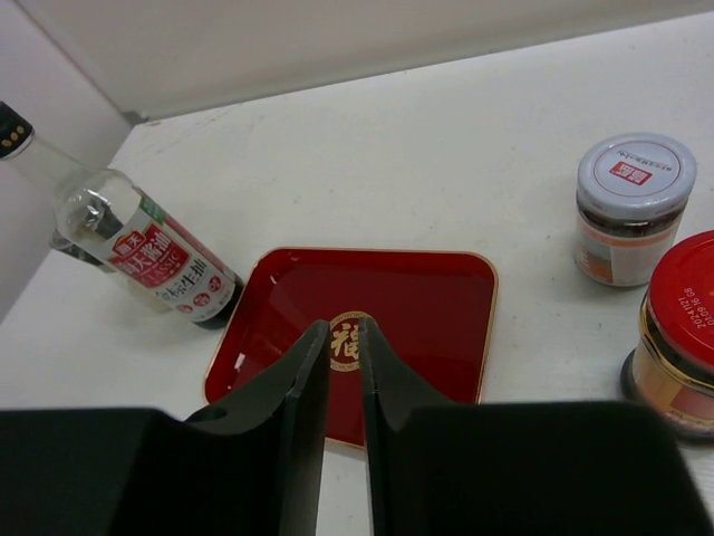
Question: How much distance separates the camera from point (18,304)?
Answer: 61.0 cm

Question: Relative to point (275,481), how far back does point (219,219) sit?
Answer: 47.8 cm

Question: Can you tell how far point (309,367) is from the camera?
Answer: 10.0 cm

Question: Nearer to camera: point (675,424), or point (185,51)?
Answer: point (675,424)

Question: Please report the distance between the lens and point (257,211).
Answer: 51.8 cm

Question: If I drew a straight line from point (257,211) to point (185,51), how long would it be?
Answer: 34.1 cm

Question: I need the actual distance from point (309,367) to point (675,424), not the on-screen one.
Answer: 23.0 cm

